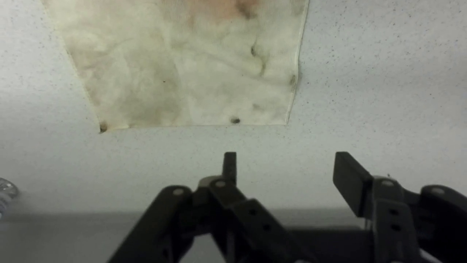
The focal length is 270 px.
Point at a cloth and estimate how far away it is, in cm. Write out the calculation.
Position in the image: (185, 62)
Edges: (74, 65), (297, 65)
Size in the image = 297 - 74 = 223 px
Actual size: about 29.7 cm
Depth = focal length * actual size / size in the image = 270 * 29.7 / 223 = 36.0 cm
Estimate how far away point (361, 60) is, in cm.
34.7
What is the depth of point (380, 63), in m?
0.350
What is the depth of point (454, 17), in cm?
31.0
